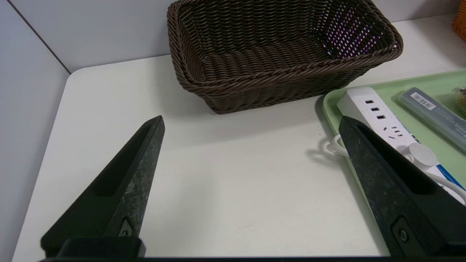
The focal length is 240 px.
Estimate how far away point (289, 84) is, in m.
0.321
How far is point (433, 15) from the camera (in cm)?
48.7
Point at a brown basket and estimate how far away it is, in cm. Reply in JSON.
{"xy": [266, 53], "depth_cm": 43.1}
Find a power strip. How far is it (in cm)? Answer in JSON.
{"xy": [361, 104], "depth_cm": 32.3}
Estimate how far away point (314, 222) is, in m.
0.278
